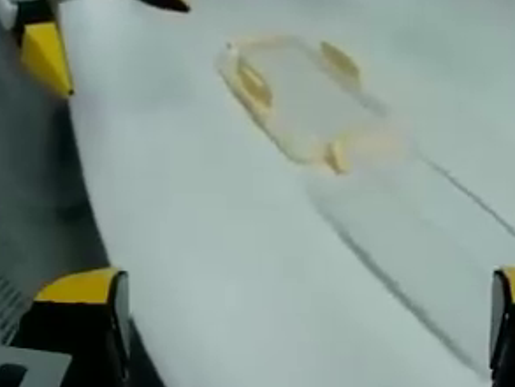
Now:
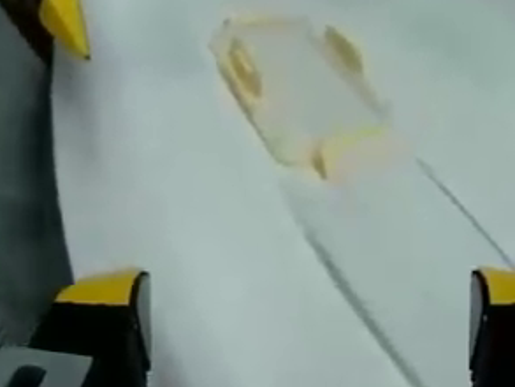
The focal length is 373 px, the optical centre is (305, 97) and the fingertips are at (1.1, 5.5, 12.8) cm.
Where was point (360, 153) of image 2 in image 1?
[367, 148]
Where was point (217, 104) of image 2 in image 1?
[228, 117]
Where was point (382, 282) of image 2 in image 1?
[405, 257]
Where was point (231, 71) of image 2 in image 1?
[240, 86]
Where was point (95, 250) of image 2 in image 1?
[132, 255]
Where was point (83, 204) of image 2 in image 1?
[116, 214]
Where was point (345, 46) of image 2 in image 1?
[341, 58]
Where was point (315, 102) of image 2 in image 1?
[320, 109]
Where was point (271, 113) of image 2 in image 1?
[280, 120]
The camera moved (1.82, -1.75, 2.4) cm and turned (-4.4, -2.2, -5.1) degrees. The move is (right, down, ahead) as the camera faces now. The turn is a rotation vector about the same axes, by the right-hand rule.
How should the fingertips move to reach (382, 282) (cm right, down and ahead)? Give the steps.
Match in image 1: (405, 257)
Lens distortion: noticeable, but triangulation still works here
Corrected for the turn = (405, 257) rotated by (4.4, 2.2, 5.1) degrees = (404, 234)
Shift in y = 234 − 282 = -48 px
Pixels from centre = 234 − 97 = 137 px
Depth = (focal length × move down − pixels from centre × move ahead) / shift = (373 × (-1.75) − 137 × 2.4) / (-48) = (-652.75 − 328.8) / (-48) = -981.55 / (-48) = 20.4 cm
Right of the camera ≈ 4.7 cm
Down from the camera ≈ 11.2 cm
From the fingertips = (right, down, depth) − fingertips = (4.7, 11.2, 20.4) − (1.1, 5.5, 12.8) = (3.6, 5.7, 7.6) cm
If I closed now, would that point be between the fingertips? no
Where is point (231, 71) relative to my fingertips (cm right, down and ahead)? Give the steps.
Match in image 1: (240, 86)
Lens distortion: small
Corrected for the turn = (240, 86) rotated by (4.4, 2.2, 5.1) degrees = (257, 52)
Shift in x = 257 − 231 = 26 px
Pixels from centre = 257 − 305 = -48 px
Depth = (focal length × move right − pixels from centre × move ahead) / shift = (373 × 1.82 − (-48) × 2.4) / 26 = (678.86 − (-115.2)) / 26 = 794.06 / 26 = 30.5 cm
Right of the camera ≈ -6.2 cm
Down from the camera ≈ -2.2 cm
From the fingertips = (right, down, depth) − fingertips = (-6.2, -2.2, 30.5) − (1.1, 5.5, 12.8) = (-7.3, -7.7, 17.7) cm
If I closed now, would that point be between the fingertips? no
